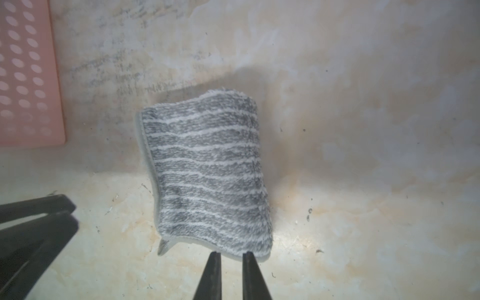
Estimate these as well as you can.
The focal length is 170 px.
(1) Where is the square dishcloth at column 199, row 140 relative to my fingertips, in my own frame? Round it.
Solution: Should be 0.03 m left, 0.04 m up and 0.06 m forward.
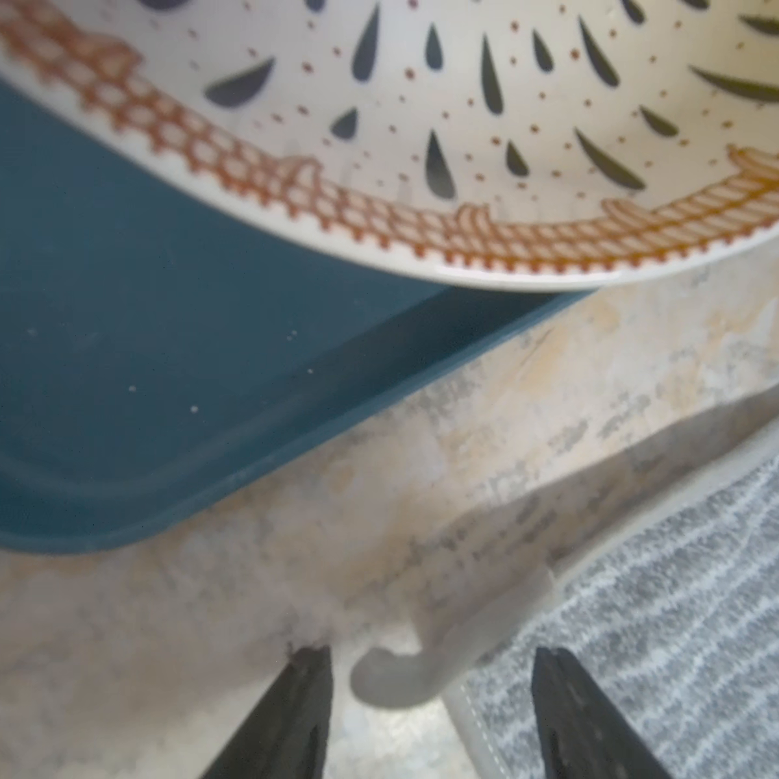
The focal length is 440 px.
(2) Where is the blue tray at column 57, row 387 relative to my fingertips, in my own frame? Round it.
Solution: Should be 0.07 m left, 0.05 m up and 0.01 m forward.
